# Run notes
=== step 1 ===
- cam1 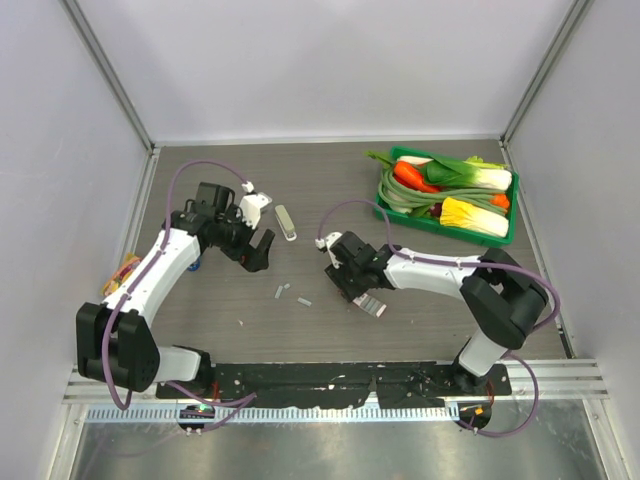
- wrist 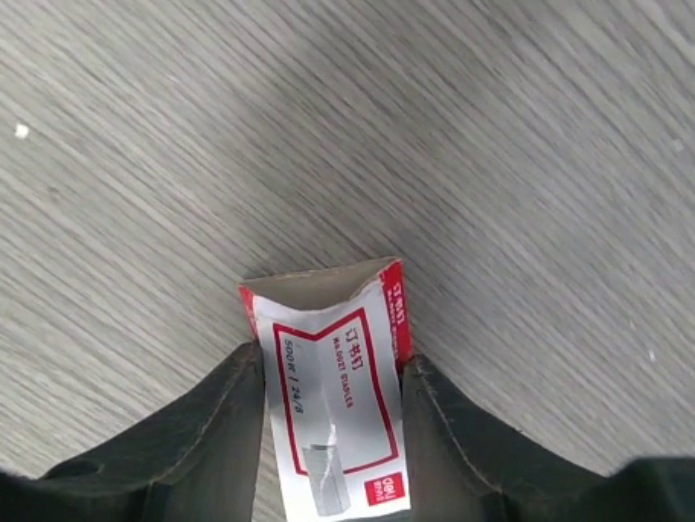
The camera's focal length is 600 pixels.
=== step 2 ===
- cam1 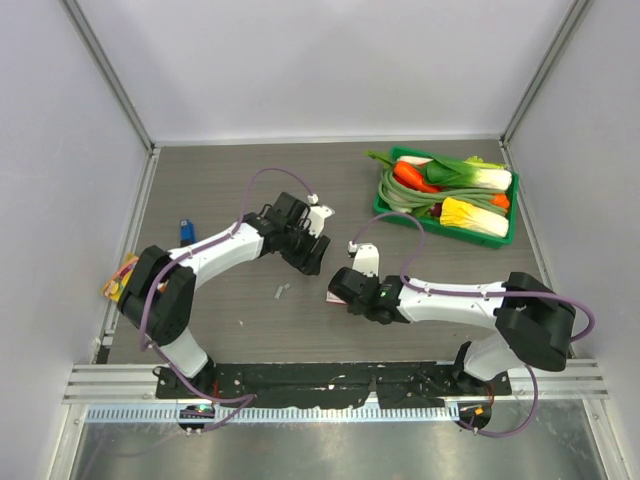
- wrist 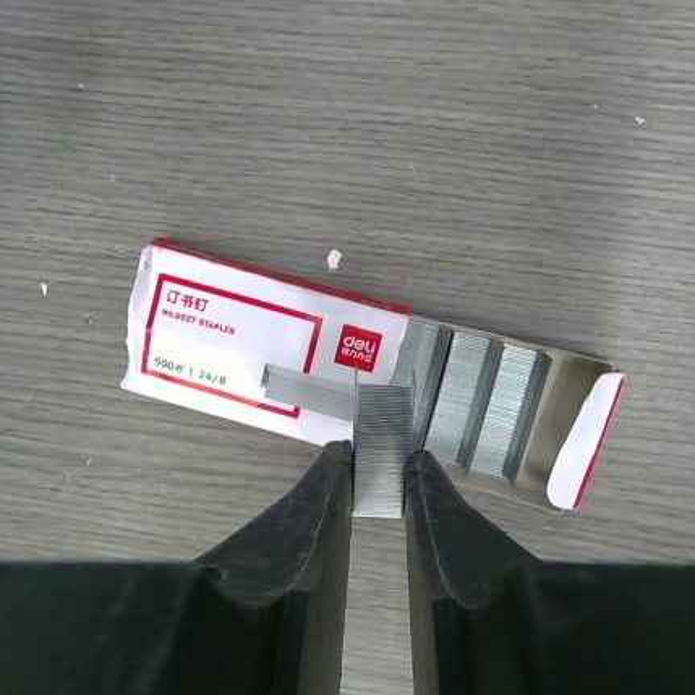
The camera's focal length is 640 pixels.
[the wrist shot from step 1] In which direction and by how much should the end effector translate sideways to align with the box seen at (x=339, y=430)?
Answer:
Right: 2 millimeters.
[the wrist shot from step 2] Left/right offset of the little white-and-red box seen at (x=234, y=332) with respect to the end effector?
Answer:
Left: 36 millimeters.
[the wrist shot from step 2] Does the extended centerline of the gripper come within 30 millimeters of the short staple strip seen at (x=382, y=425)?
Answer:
Yes.
